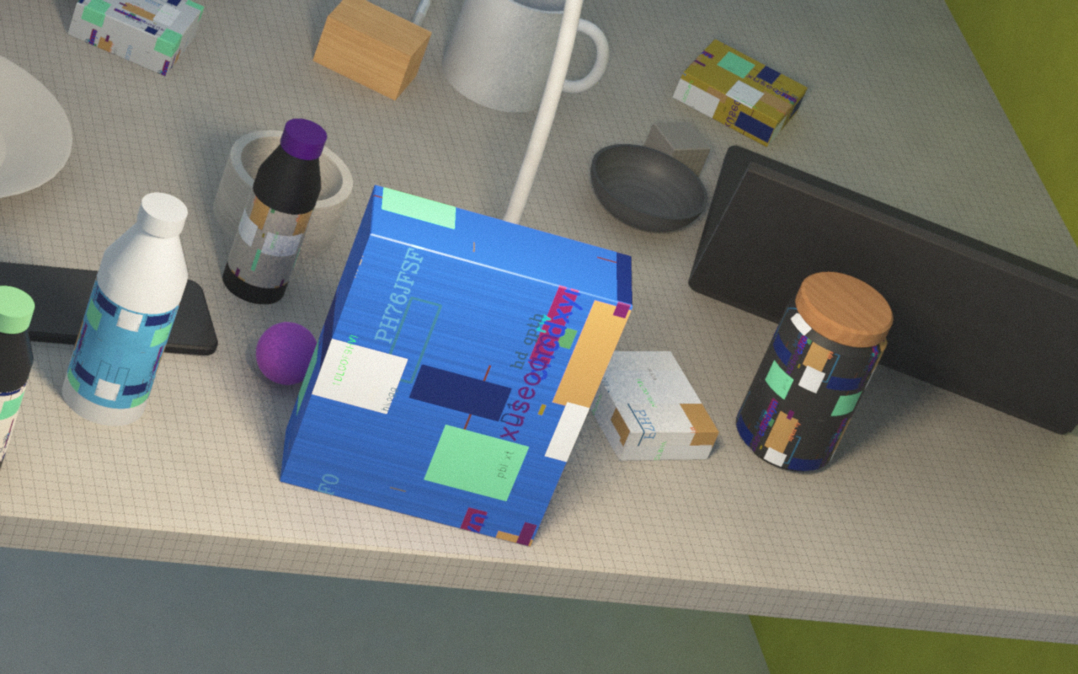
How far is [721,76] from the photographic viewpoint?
2809mm

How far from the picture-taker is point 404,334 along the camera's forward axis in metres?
2.19

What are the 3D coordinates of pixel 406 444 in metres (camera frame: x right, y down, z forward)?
(-0.087, 0.070, 2.240)

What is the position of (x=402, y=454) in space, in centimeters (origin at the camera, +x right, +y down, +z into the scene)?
(-8.9, 7.7, 224.5)

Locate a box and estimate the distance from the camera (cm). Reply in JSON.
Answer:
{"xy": [456, 366], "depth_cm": 220.2}

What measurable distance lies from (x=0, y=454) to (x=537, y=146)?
47.6 centimetres

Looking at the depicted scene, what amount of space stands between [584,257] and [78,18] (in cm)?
57.2

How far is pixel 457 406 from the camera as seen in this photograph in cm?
222.1

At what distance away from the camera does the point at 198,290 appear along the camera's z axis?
238.2 cm

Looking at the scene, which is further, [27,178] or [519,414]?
[27,178]

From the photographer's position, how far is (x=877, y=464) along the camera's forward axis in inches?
98.24

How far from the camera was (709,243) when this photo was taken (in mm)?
2527

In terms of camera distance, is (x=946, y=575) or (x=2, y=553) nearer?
(x=946, y=575)

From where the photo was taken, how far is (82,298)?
7.652ft

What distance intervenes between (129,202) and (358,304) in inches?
13.33

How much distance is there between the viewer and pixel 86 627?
302.3cm

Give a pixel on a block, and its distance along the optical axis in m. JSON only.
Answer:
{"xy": [372, 46], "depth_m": 2.654}

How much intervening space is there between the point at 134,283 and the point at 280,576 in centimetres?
101.0

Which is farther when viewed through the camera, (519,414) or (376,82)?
(376,82)
